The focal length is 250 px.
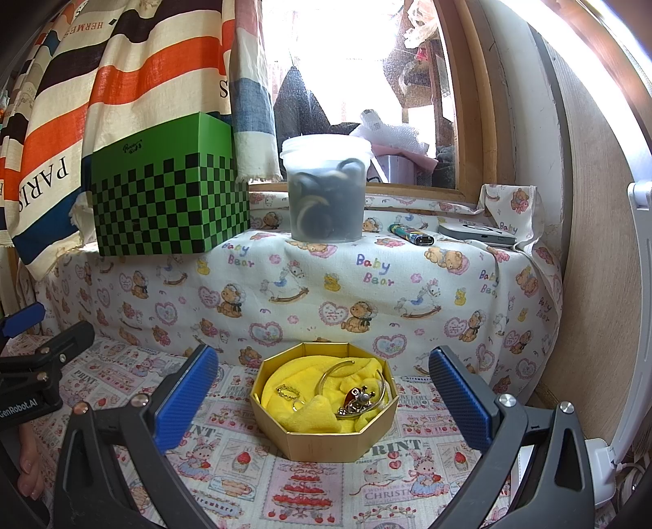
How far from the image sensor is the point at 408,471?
0.133m

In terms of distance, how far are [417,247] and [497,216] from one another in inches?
6.71

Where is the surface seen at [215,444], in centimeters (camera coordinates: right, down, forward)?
(-9.0, 14.0, 15.7)

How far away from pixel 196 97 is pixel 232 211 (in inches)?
7.63

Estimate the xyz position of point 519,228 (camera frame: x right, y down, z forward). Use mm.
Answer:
(252, -59, 246)

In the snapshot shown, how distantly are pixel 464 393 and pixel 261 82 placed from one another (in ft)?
1.056

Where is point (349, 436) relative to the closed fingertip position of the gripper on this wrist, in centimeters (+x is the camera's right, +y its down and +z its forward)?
(1.5, 7.0, 1.0)

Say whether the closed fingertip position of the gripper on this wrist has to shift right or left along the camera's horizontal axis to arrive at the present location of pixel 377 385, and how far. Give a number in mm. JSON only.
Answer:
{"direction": "right", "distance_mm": 44}

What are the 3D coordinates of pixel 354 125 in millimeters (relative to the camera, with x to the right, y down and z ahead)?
(61, -302, 435)

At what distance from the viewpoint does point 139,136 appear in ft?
0.547

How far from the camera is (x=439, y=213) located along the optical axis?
1.015 feet

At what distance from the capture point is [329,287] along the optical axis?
23.1 cm

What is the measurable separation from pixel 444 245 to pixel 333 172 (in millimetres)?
127

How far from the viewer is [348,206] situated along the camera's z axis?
229 millimetres

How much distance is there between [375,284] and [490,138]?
1.040 ft

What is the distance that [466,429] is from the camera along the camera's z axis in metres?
0.066

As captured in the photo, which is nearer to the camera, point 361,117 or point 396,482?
point 396,482

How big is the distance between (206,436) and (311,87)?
847 mm

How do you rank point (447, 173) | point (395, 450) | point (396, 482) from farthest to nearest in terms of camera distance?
point (447, 173), point (395, 450), point (396, 482)

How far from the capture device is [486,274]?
218mm

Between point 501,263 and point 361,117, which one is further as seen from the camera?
point 361,117

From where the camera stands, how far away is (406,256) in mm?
217

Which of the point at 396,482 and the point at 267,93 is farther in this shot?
the point at 267,93

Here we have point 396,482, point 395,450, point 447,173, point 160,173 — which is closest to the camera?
point 396,482

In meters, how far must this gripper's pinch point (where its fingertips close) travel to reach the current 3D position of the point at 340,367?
0.117

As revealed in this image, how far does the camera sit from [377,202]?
312 mm

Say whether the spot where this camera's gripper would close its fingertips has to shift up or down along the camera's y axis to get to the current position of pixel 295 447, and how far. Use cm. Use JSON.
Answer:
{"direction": "down", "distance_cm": 8.5}
